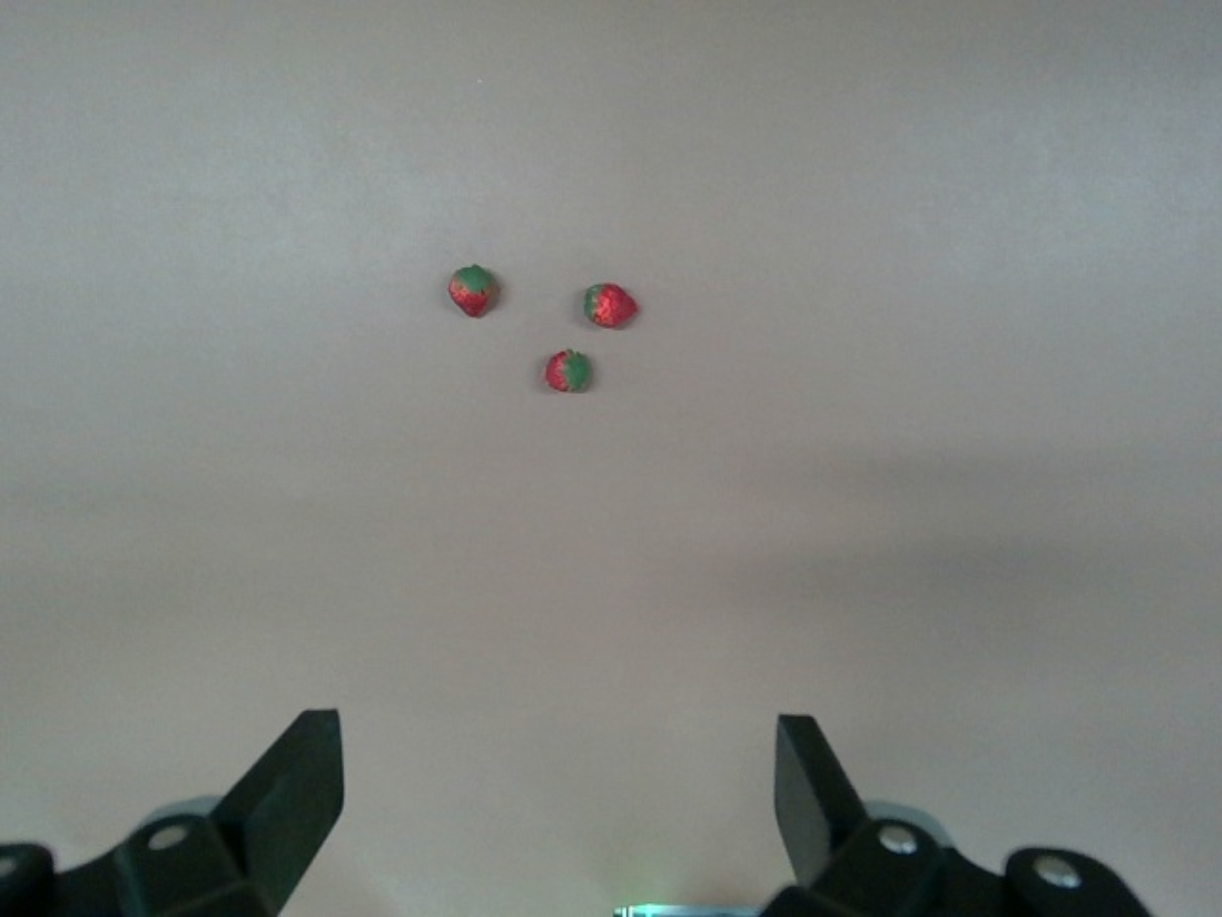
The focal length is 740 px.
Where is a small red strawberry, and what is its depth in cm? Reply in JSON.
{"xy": [608, 304], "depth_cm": 54.0}
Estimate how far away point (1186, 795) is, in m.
0.659
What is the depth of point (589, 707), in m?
0.648
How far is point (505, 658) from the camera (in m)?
0.638
